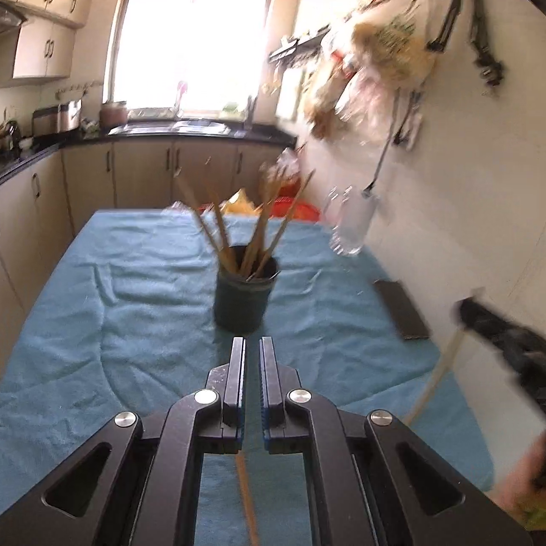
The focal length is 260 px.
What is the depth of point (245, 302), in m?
0.33
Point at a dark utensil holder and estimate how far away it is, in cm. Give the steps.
Location: (242, 302)
Edge pixels: (215, 291), (268, 297)
Size in the image = sqrt((268 - 215)^2 + (297 - 291)^2) = 53 px
True size ≈ 6.9 cm
Distance = focal length * true size / size in the image = 260 * 6.9 / 53 = 33.8 cm
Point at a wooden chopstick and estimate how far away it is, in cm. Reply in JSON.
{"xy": [284, 225], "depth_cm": 33.9}
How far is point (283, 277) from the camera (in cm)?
48.6
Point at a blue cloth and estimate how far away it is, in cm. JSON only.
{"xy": [119, 330], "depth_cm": 32.6}
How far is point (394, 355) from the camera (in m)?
0.37
